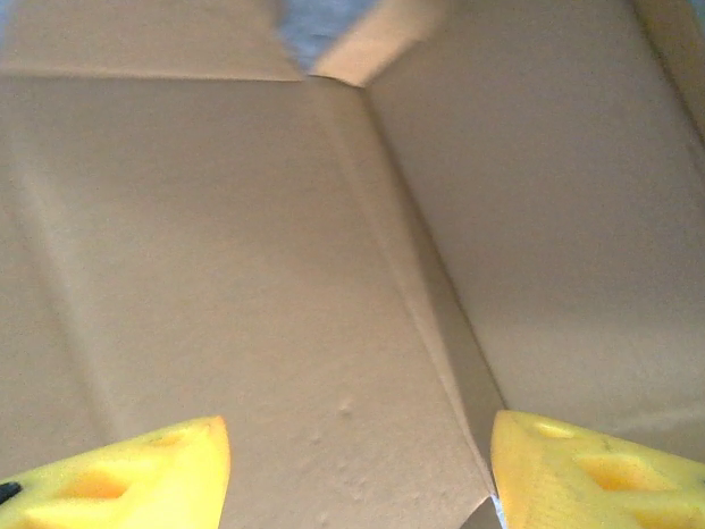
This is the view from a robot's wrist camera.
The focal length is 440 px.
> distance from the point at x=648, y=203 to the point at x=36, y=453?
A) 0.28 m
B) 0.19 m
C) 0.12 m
A
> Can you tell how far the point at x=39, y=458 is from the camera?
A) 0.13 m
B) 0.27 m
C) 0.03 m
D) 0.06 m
A
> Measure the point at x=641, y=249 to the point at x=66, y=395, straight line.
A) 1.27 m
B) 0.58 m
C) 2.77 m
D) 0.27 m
D
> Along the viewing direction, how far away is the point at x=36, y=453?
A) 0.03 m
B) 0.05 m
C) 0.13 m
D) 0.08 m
C
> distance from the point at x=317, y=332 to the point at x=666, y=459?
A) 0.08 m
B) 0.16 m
B
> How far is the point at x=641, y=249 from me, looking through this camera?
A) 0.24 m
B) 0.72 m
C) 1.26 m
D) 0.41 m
A
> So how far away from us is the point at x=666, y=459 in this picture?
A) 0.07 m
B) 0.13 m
A
